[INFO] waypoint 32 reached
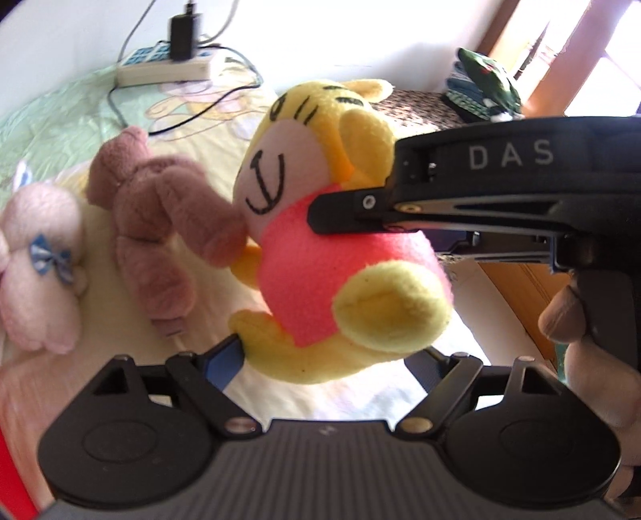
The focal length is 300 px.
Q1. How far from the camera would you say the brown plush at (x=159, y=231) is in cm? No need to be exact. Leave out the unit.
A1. 16

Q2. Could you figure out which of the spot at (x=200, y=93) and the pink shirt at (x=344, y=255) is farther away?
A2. spot at (x=200, y=93)

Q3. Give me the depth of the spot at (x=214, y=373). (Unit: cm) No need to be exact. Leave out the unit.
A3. 10

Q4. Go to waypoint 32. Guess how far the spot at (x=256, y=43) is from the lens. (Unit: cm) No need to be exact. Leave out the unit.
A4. 49

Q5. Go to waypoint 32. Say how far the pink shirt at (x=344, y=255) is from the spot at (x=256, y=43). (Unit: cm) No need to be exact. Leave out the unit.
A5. 62

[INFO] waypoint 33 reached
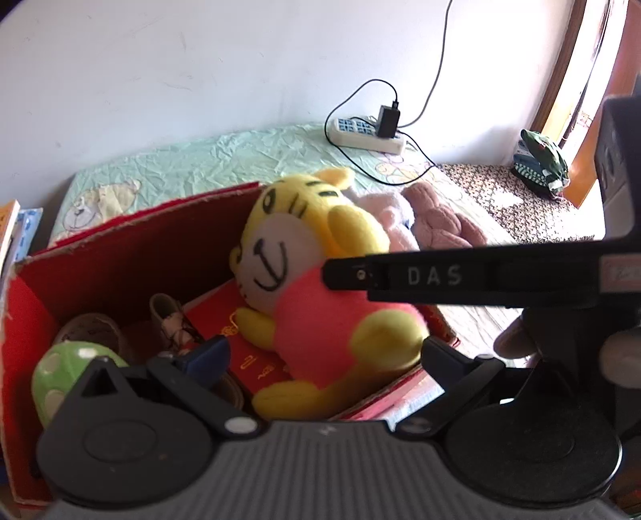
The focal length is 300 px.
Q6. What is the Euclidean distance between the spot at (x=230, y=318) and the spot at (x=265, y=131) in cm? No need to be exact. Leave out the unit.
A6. 51

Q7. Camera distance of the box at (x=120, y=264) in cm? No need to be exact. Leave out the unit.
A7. 21

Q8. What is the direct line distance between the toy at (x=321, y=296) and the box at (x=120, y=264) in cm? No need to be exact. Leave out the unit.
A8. 18

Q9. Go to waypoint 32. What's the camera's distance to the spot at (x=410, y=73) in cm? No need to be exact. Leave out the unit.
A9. 80

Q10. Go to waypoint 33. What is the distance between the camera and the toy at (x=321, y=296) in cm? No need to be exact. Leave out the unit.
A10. 17

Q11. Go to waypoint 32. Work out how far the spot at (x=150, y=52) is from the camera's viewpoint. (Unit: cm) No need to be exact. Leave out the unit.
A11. 31

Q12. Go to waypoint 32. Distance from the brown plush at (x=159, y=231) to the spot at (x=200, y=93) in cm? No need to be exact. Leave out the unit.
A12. 27

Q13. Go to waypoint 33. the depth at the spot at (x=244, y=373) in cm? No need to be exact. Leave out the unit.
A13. 21

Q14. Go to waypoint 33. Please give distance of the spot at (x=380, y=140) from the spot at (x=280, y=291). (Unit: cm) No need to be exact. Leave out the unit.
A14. 52

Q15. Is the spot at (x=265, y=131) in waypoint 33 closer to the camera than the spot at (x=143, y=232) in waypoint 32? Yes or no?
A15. no

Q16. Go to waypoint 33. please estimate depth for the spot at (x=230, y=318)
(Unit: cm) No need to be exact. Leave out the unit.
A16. 24

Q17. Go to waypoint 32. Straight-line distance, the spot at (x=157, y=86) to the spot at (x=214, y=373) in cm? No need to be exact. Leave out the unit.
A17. 42

